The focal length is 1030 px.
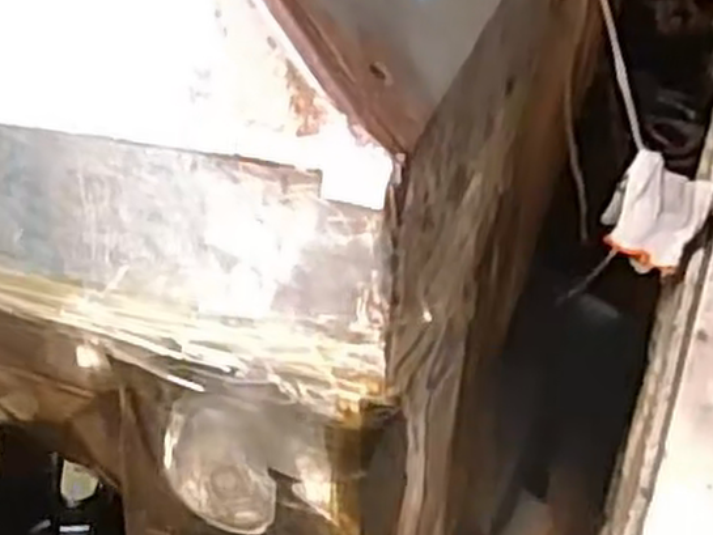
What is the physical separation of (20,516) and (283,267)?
464 mm

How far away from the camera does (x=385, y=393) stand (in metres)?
0.590

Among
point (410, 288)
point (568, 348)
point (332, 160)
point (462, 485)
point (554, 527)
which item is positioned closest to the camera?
point (332, 160)

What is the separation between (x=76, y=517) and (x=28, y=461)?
68 millimetres

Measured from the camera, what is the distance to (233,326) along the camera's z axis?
1.942 ft

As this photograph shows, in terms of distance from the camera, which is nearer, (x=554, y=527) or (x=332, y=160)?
(x=332, y=160)

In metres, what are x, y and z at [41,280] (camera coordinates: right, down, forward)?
(-0.196, 0.008, 0.624)

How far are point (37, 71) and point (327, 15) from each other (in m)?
0.156

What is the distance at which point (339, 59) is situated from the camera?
1.674 feet

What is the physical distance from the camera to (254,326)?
58.6 cm

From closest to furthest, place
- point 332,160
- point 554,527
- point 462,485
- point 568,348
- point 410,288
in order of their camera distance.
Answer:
1. point 332,160
2. point 410,288
3. point 462,485
4. point 554,527
5. point 568,348

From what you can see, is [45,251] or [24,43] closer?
[24,43]

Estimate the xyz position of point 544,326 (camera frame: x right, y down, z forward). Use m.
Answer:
(0.289, 0.094, 1.725)

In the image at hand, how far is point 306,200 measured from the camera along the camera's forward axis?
522 mm

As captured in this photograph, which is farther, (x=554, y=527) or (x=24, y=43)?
(x=554, y=527)

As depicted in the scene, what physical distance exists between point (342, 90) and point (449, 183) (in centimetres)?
13.5

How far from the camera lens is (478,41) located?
0.640 meters

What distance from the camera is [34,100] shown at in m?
0.537

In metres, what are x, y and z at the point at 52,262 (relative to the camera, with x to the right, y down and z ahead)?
(-0.185, -0.004, 0.611)

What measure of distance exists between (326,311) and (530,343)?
47.76 inches

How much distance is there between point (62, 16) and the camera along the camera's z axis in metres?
0.525

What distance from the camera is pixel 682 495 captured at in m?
0.890

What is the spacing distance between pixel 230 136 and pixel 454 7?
18.1 centimetres
